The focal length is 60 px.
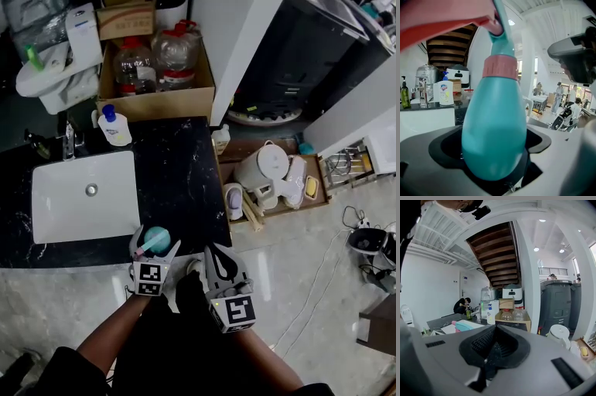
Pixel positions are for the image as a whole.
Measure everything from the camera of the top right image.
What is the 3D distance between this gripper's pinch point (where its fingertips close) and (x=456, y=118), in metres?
0.183

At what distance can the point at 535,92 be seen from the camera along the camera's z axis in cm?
284.9

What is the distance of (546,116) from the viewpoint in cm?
225.4

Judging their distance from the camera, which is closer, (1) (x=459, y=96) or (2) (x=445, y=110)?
(2) (x=445, y=110)

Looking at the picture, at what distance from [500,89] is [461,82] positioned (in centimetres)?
130.3

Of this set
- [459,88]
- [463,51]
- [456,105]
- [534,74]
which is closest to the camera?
[456,105]

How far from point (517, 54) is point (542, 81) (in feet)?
12.818

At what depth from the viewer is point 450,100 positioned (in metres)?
0.286

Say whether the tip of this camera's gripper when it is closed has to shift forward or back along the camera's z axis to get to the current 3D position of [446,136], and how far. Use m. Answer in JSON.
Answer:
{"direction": "back", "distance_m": 0.050}

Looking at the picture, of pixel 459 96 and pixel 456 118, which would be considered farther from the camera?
pixel 459 96

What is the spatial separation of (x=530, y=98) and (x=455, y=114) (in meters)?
1.481

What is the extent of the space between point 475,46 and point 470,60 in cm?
52.5

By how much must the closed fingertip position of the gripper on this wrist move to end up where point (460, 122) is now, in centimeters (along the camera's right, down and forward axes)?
(-13.4, 3.3, 6.0)

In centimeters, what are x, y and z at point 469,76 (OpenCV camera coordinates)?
(-81.2, -62.1, 151.1)

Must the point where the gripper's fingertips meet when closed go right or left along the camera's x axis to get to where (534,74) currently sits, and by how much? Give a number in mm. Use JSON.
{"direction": "right", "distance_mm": 829}

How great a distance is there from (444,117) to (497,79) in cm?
25.9

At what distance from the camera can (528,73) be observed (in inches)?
43.67

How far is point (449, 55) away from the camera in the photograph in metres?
1.257

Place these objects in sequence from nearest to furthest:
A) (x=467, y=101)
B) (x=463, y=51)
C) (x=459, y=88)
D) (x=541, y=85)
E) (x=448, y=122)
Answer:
(x=448, y=122) < (x=467, y=101) < (x=459, y=88) < (x=463, y=51) < (x=541, y=85)

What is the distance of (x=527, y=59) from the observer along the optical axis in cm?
107.0

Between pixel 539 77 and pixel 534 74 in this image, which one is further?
pixel 539 77

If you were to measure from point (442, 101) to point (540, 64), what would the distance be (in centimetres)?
726.3

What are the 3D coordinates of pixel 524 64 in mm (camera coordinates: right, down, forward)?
(604, -760, 1134)

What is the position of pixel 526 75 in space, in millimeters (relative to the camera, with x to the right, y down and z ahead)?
(631, -485, 1144)

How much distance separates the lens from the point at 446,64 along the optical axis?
1441 millimetres

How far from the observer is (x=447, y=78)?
262mm

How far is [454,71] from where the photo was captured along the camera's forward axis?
93.0cm
